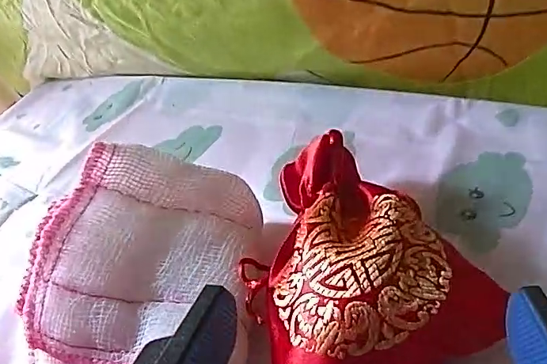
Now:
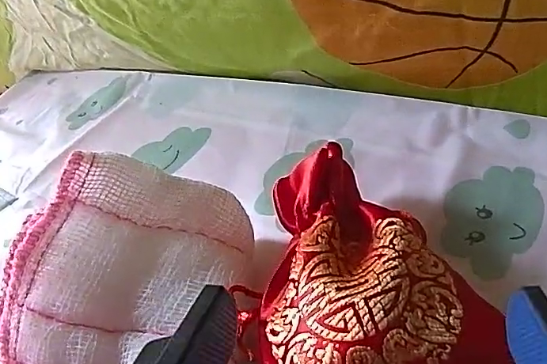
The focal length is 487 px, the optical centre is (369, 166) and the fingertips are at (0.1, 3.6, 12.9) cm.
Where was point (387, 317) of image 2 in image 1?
[381, 276]
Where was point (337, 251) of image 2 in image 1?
[338, 223]
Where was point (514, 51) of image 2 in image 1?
[501, 45]
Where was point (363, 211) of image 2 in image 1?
[362, 190]
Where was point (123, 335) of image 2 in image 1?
[142, 304]
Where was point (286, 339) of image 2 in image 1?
[292, 301]
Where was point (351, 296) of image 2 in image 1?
[349, 258]
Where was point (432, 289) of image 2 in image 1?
[424, 253]
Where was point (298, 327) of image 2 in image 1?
[302, 289]
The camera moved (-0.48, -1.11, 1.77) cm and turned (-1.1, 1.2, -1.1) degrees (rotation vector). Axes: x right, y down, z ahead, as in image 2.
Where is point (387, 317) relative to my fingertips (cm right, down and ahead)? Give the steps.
Same point in image 1: (381, 276)
Lens distortion: small
With the camera's turn undone = (381, 276) rotated by (1.1, -1.2, 1.1) degrees = (369, 266)
Parallax in y = 266 − 317 = -51 px
Pixels from centre = 266 − 166 = 100 px
Depth = (focal length × move down − pixels from centre × move ahead) / parallax = (487 × (-1.11) − 100 × 1.77) / (-51) = (-540.57 − 177) / (-51) = -717.57 / (-51) = 14.1 cm
Right of the camera = (x − centre x) × depth / focal length = (387 − 369) × 14.1 / 487 = 0.5 cm
Down from the camera = (y − centre y) × depth / focal length = (317 − 166) × 14.1 / 487 = 4.4 cm
Offset = (right, down, depth) − fingertips = (0.5, 4.4, 14.1) − (0.1, 3.6, 12.9) = (0.4, 0.8, 1.2) cm
Would the fingertips close on that exact spot? maybe
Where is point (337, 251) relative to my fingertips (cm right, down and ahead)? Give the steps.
Same point in image 1: (338, 223)
Lens distortion: small
With the camera's turn undone = (338, 223) rotated by (1.1, -1.2, 1.1) degrees = (327, 213)
Parallax in y = 213 − 251 = -38 px
Pixels from centre = 213 − 166 = 47 px
Depth = (focal length × move down − pixels from centre × move ahead) / parallax = (487 × (-1.11) − 47 × 1.77) / (-38) = (-540.57 − 83.19) / (-38) = -623.76 / (-38) = 16.4 cm
Right of the camera = (x − centre x) × depth / focal length = (337 − 369) × 16.4 / 487 = -1.1 cm
Down from the camera = (y − centre y) × depth / focal length = (251 − 166) × 16.4 / 487 = 2.9 cm
Offset = (right, down, depth) − fingertips = (-1.1, 2.9, 16.4) − (0.1, 3.6, 12.9) = (-1.2, -0.7, 3.5) cm
Would the fingertips close on that exact spot? no
